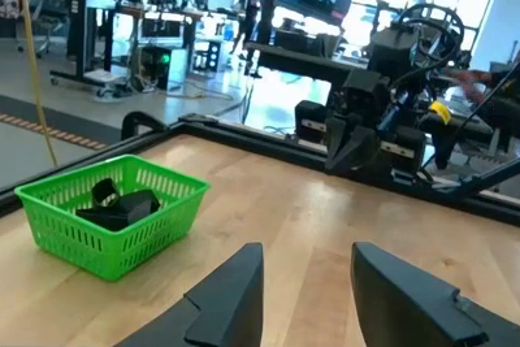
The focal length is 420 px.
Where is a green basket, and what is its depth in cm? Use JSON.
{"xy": [107, 251], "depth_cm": 36.1}
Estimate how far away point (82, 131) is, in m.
2.87
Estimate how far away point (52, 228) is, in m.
0.38
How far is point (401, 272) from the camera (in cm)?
8.5
